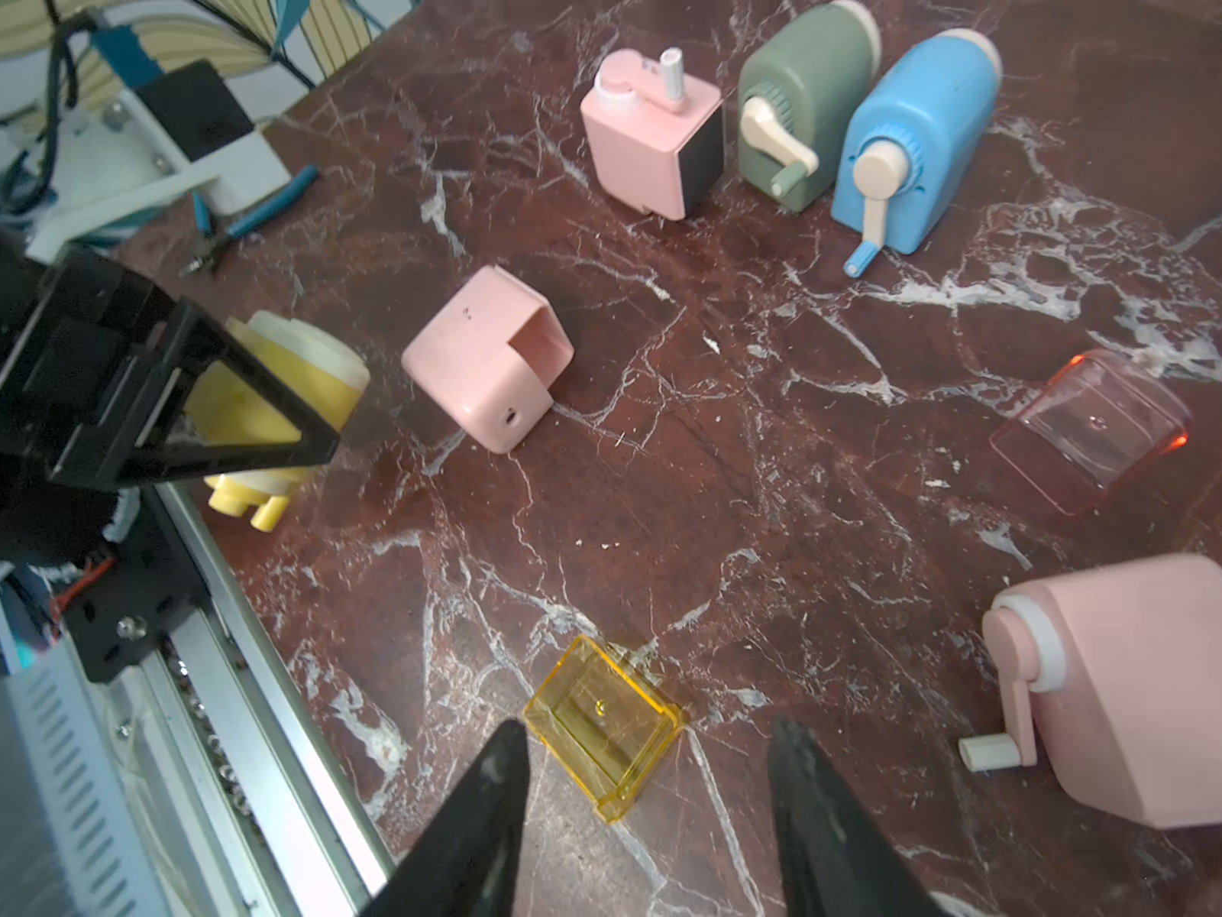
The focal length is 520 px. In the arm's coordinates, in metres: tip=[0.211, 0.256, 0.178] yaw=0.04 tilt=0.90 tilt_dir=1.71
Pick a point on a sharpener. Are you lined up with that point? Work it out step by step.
Sharpener: at (249, 413)
Where the gripper would land if it went straight down: (692, 722)
Offset right in the picture ~ -0.193 m
Offset up in the picture ~ 0.118 m
Picture right, in the arm's axes = (cos(yaw), sin(yaw)) = (cos(0.04), sin(0.04)) = (0.999, 0.040)
Picture up, in the arm's axes = (-sin(yaw), cos(yaw)) = (-0.040, 0.999)
Move = offset right * picture right + offset up * picture up = -0.193 * (0.999, 0.040) + 0.118 * (-0.040, 0.999) = (-0.198, 0.110) m
Goal = tip + move = (0.211, 0.256) + (-0.198, 0.110) = (0.013, 0.366) m
Distance to move = sqrt((-0.198)**2 + 0.110**2) = 0.227 m
Lined up (within 0.02 m)? 0.227 >= 0.02, so no
